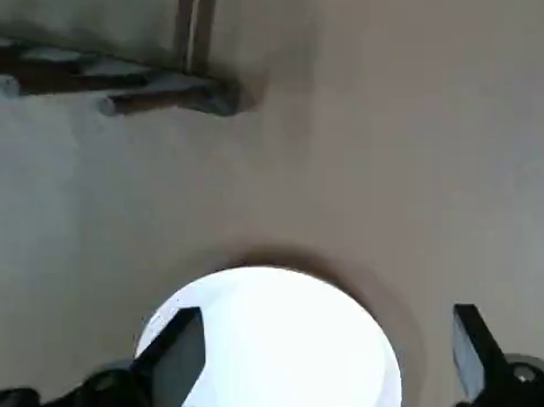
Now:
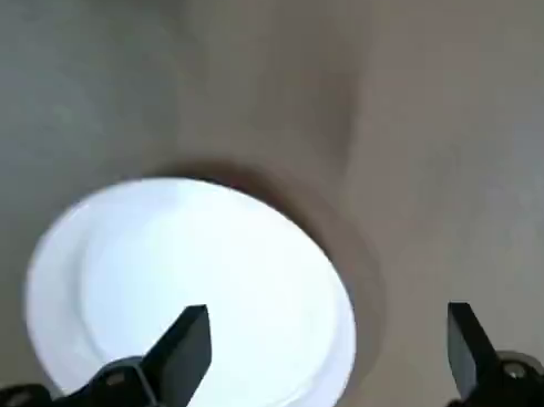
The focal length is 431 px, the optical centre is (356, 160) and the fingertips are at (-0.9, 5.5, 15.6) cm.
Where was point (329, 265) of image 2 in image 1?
[378, 328]
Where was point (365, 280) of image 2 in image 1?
[407, 338]
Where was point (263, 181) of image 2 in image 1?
[322, 262]
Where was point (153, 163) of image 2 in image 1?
[232, 253]
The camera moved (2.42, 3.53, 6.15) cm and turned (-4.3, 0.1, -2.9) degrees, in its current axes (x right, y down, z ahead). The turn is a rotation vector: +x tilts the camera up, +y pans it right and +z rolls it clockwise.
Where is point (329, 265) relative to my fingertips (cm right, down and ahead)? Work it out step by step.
Same point in image 1: (378, 328)
Lens distortion: small
Without the rotation = (378, 328) rotated by (4.3, -0.1, 2.9) degrees = (369, 293)
Parallax in x = 369 − 329 = 40 px
Pixels from centre = 369 − 356 = 13 px
Depth = (focal length × move right − pixels from centre × move ahead) / parallax = (431 × 2.42 − 13 × 6.15) / 40 = (1043.02 − 79.95) / 40 = 963.07 / 40 = 24.1 cm
Right of the camera = (x − centre x) × depth / focal length = (329 − 356) × 24.1 / 431 = -1.5 cm
Down from the camera = (y − centre y) × depth / focal length = (265 − 160) × 24.1 / 431 = 5.9 cm
From the fingertips = (right, down, depth) − fingertips = (-1.5, 5.9, 24.1) − (-0.9, 5.5, 15.6) = (-0.6, 0.4, 8.5) cm
Between the fingers? no
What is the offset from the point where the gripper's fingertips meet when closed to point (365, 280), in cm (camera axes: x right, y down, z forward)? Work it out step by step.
Same point in image 1: (407, 338)
Lens distortion: small
Without the rotation = (407, 338) rotated by (4.3, -0.1, 2.9) degrees = (397, 303)
Parallax in x = 397 − 365 = 32 px
Pixels from centre = 397 − 356 = 41 px
Depth = (focal length × move right − pixels from centre × move ahead) / parallax = (431 × 2.42 − 41 × 6.15) / 32 = (1043.02 − 252.15) / 32 = 790.87 / 32 = 24.7 cm
Right of the camera = (x − centre x) × depth / focal length = (365 − 356) × 24.7 / 431 = 0.5 cm
Down from the camera = (y − centre y) × depth / focal length = (280 − 160) × 24.7 / 431 = 6.9 cm
From the fingertips = (right, down, depth) − fingertips = (0.5, 6.9, 24.7) − (-0.9, 5.5, 15.6) = (1.4, 1.4, 9.1) cm
Between the fingers? no
